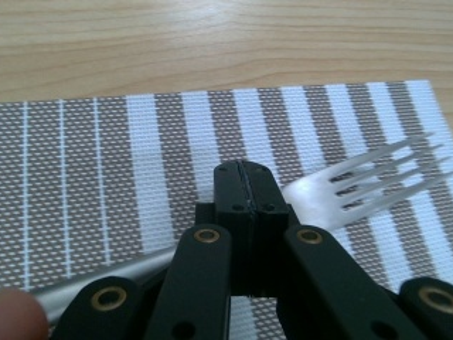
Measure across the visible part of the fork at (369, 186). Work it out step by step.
True span ≈ 2.4 cm
Endpoints: (358, 156), (379, 209)
Span in the image = √((379 - 358)² + (209 - 156)²) = 57 px
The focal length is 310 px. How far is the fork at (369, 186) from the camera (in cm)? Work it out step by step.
Depth = focal length · true span / span in the image = 310 · 2.4 / 57 = 13.1 cm
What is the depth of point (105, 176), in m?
0.114
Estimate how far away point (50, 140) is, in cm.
11.5
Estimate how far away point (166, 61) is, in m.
0.135
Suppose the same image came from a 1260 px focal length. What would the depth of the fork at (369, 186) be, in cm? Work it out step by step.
Depth = focal length · true span / span in the image = 1260 · 2.4 / 57 = 53.1 cm
